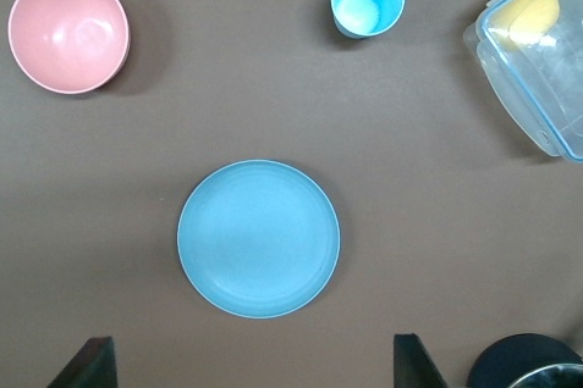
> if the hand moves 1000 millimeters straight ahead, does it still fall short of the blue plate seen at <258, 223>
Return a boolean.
False
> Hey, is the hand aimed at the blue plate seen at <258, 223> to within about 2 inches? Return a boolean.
False
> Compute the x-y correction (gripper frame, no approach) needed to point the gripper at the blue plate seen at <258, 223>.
Left 22 millimeters; down 59 millimeters
